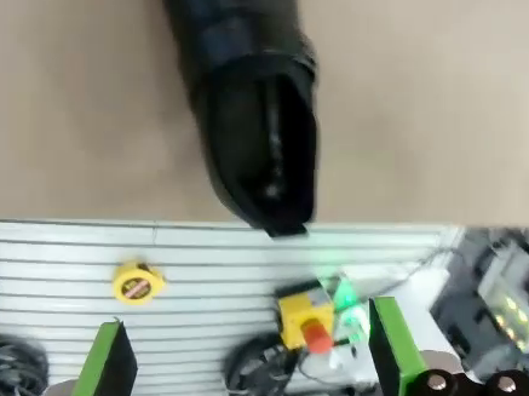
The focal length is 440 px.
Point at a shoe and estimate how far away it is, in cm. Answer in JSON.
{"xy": [242, 69], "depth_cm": 21.0}
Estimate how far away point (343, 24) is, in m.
0.31
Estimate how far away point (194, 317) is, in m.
0.64
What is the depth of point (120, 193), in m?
0.33
